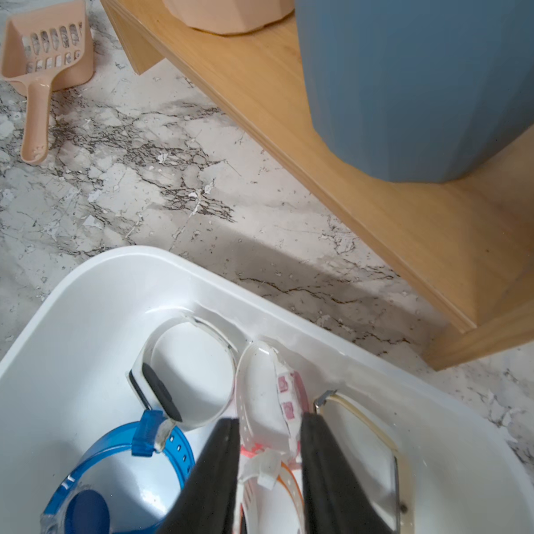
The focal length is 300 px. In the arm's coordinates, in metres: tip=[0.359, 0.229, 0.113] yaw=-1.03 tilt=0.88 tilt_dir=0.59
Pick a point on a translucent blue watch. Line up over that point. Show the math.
Translucent blue watch: at (76, 512)
Going straight down, the gripper lands at: (270, 421)
Gap right in the picture ≈ -0.101 m
Gap up in the picture ≈ -0.041 m
Picture right, in the arm's axes = (cos(yaw), sin(yaw)) = (cos(-1.03), sin(-1.03)) = (0.515, -0.857)
Picture up, in the arm's axes = (-sin(yaw), cos(yaw)) = (0.857, 0.515)
Move = gap right × picture right + gap up × picture up = -0.101 × (0.515, -0.857) + (-0.041) × (0.857, 0.515) = (-0.087, 0.065) m
New position = tip + move = (0.359, 0.229) + (-0.087, 0.065) = (0.272, 0.294) m
Distance to move = √((-0.087)² + 0.065²) = 0.109 m
Lined up already (within 0.02 m)? 0.109 ≥ 0.02, so no
